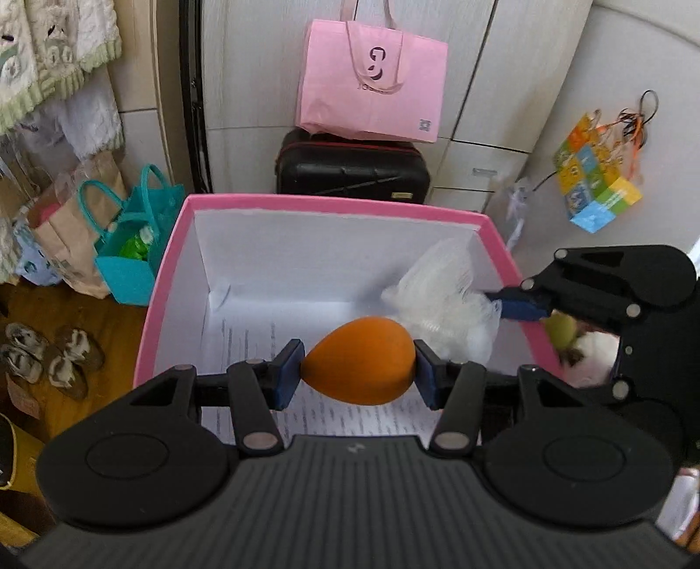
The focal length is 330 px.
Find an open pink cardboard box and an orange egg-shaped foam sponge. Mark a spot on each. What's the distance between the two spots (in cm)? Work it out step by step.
Open pink cardboard box: pixel (160, 280), depth: about 13.9 cm
Orange egg-shaped foam sponge: pixel (359, 367), depth: about 12.2 cm
Gap in the image plane: about 10.1 cm
Depth gap = 13.9 - 12.2 = 1.7 cm
Distance = sqrt(gap in the image plane^2 + depth gap^2) = sqrt(10.1^2 + 1.7^2) = 10.2 cm
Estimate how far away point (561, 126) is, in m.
0.837
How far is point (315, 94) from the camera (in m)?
0.614
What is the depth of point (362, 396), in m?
0.123
